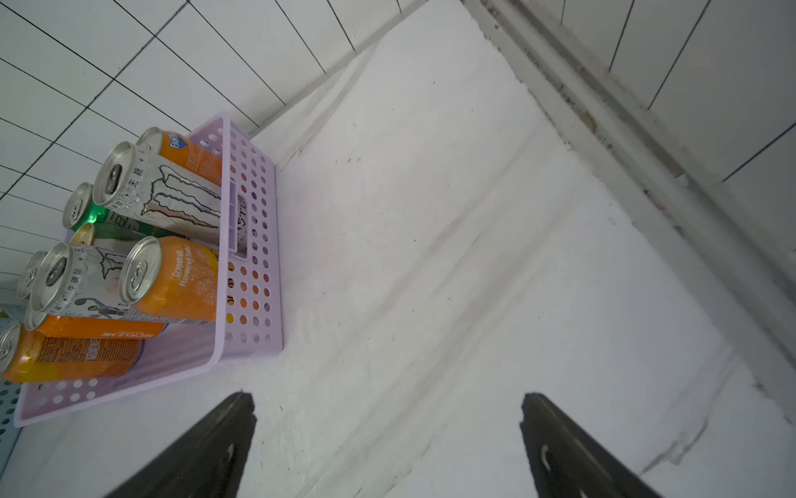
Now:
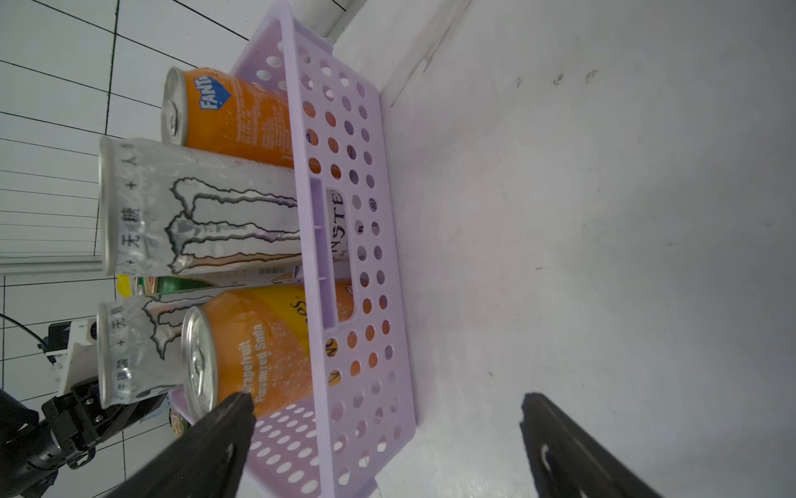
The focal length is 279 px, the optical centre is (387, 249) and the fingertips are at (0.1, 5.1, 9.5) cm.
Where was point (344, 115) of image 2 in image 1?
[252, 167]
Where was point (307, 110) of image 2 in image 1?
[232, 157]
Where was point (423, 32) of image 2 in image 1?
[299, 139]
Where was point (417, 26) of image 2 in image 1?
[296, 137]
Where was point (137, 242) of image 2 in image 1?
[136, 184]
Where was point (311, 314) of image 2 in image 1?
[222, 246]
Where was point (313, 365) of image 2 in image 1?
[219, 273]
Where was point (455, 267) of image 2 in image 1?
[309, 244]
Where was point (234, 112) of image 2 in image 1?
[187, 152]
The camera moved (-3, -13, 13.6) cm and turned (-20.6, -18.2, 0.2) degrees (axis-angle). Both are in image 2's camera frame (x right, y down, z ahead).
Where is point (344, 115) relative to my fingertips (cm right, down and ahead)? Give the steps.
Same point in image 1: (252, 167)
Lens distortion: small
Without the rotation = (252, 167) rotated by (20.6, 18.2, -0.2) degrees = (335, 56)
Disparity in y = 56 - 115 = -59 px
Pixels from centre = 56 - 249 = -193 px
Depth = (focal length * move down - pixels from centre * move ahead) / disparity = (279 * (-13) - (-193) * 13.6) / (-59) = (-3627 - (-2624.8)) / (-59) = -1002.2 / (-59) = 17.0 cm
Right of the camera ≈ -2.6 cm
Down from the camera ≈ -7.6 cm
Offset = (right, down, depth) - fingertips = (-2.6, -7.6, 17.0) - (0.1, 5.1, 9.5) = (-2.7, -12.7, 7.5) cm
Between the fingers? no
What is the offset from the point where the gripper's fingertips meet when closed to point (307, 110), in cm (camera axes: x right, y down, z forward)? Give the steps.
Same point in image 1: (232, 157)
Lens distortion: small, but non-square pixels can throw off triangulation
Estimated depth ≈ 15.9 cm
Right of the camera ≈ -4.6 cm
Down from the camera ≈ -7.4 cm
Offset = (right, down, depth) - fingertips = (-4.6, -7.4, 15.9) - (0.1, 5.1, 9.5) = (-4.7, -12.5, 6.4) cm
Between the fingers? no
